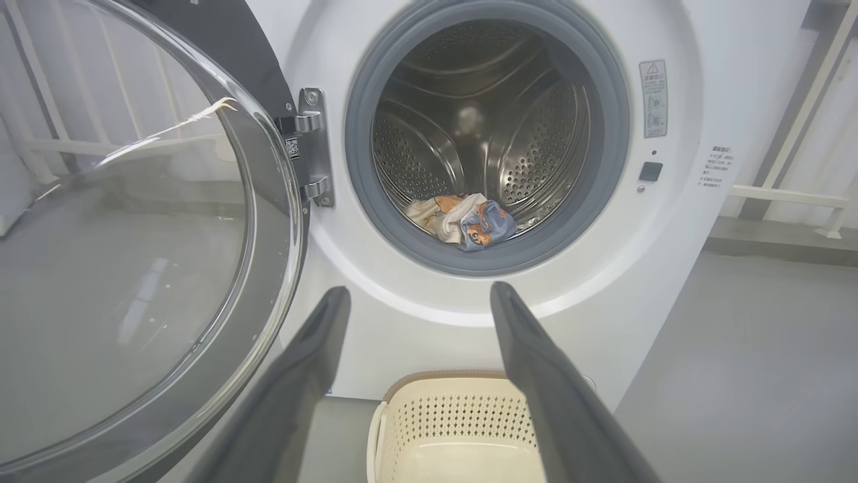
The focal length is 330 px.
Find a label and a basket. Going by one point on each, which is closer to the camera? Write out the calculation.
Label: pixel (653, 72), depth ~ 33.8 cm
Basket: pixel (451, 426), depth ~ 57.5 cm
Compare the depths: 33.8 < 57.5
Closer to the camera: label
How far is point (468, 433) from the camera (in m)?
0.583
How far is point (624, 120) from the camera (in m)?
0.367
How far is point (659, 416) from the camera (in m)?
0.673
